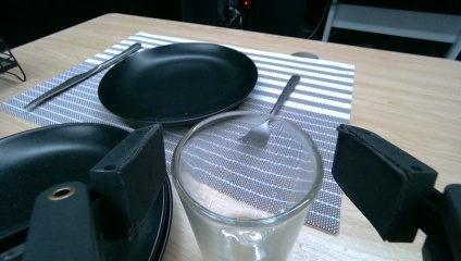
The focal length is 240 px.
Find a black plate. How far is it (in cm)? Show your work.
Pixel: (179, 83)
Edge pixels: (99, 88), (255, 80)
Apparent size = √((255 - 99)² + (88 - 80)²) = 156 px
Physical size ≈ 20.2 cm
Depth = focal length × physical size / apparent size = 240 × 20.2 / 156 = 31.1 cm
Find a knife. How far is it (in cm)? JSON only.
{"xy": [81, 77], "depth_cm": 37.0}
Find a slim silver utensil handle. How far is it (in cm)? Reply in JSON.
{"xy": [295, 78], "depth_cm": 35.0}
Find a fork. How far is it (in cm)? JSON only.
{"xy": [257, 137], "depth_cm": 13.7}
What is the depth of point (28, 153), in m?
0.222
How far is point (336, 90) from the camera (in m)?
0.330
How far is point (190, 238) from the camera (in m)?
0.184
